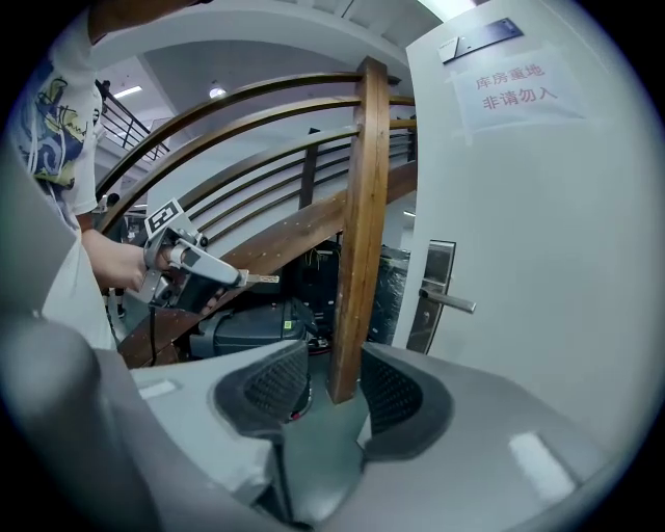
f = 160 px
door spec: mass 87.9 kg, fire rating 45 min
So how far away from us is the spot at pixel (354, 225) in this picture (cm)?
It's 71.3 cm away.

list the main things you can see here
I can see a white door with a paper sign, a staircase railing, a person holding a gripper device, a dark case under the stairs and the gripper's own jaws.

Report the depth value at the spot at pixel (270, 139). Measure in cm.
It's 159.2 cm away.

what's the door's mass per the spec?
87.9 kg

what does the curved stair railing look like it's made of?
The railing looks like it's made of varnished brown wood.

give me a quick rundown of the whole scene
The camera looks past two dark-padded gripper jaws at a staircase with a wooden railing, with dark items stored underneath. A person in a white printed T-shirt on the left holds a grey gripper device with a black-and-white marker on it. On the right is a white door with a metal handle and a taped-up sign in red Chinese characters.

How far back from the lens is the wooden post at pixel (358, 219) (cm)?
68.6 cm or so.

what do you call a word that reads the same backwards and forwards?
a palindrome

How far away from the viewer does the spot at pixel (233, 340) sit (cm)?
The camera is 55.4 cm from the spot at pixel (233, 340).

